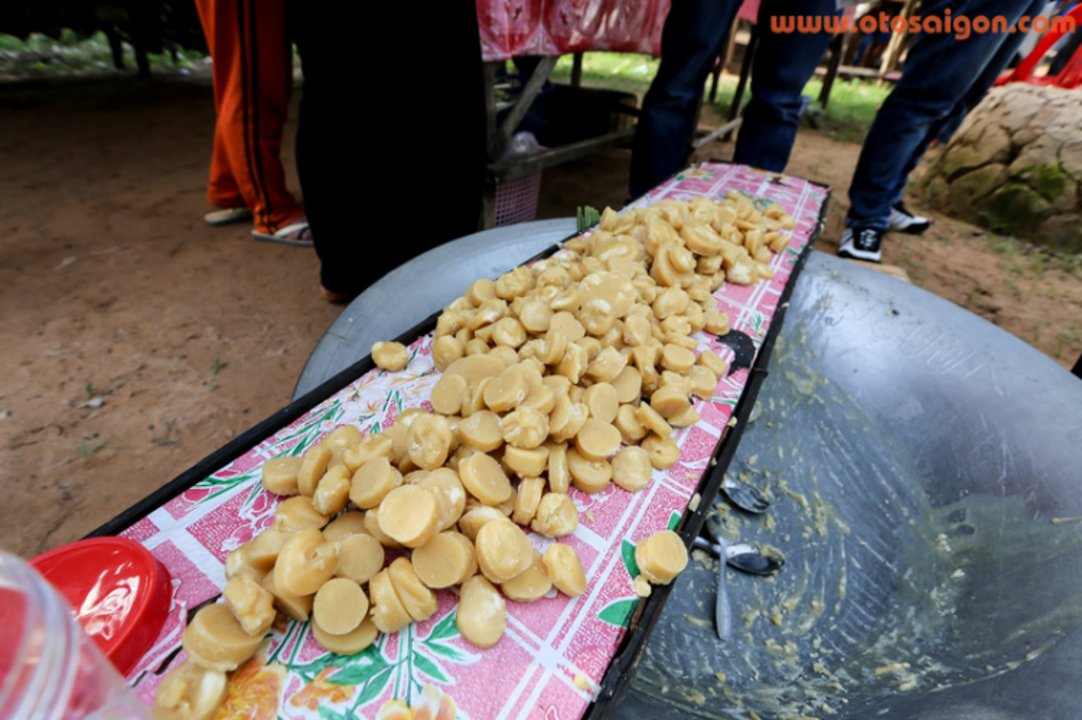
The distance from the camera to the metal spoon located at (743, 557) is 67 cm.
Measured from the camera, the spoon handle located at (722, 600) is 62 cm away.
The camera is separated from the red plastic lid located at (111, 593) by 39 cm.
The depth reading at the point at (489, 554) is 42 cm.
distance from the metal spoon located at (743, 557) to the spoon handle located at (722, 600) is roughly 7 cm
